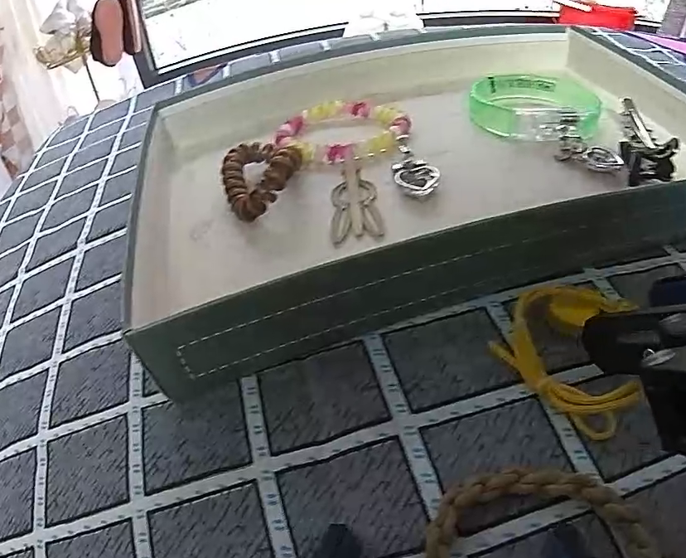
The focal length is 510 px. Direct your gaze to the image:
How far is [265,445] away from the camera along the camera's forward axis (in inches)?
5.73

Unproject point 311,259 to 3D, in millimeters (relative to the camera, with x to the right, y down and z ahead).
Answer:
(-13, -8, 200)

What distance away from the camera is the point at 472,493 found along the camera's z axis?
0.394 ft

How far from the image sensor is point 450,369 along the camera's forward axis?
0.154 metres

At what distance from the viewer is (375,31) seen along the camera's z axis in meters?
1.731

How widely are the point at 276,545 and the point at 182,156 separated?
0.241m

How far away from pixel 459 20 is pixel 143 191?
199.6cm

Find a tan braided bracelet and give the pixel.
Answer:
(529, 553)

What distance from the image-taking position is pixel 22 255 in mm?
269

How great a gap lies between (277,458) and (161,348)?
0.048 metres

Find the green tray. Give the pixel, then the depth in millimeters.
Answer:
(446, 292), 168 millimeters

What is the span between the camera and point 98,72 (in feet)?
5.240

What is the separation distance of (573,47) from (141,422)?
14.12 inches

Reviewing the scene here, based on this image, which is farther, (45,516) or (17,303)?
(17,303)

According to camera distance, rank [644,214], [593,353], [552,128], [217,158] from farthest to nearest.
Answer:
[217,158]
[552,128]
[644,214]
[593,353]

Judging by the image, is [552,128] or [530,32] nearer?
[552,128]

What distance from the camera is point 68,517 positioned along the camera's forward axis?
0.139m

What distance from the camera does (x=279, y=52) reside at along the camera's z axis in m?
0.429

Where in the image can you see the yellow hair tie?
(562, 337)

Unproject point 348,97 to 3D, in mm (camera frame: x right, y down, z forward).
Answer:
(-1, -117, 315)
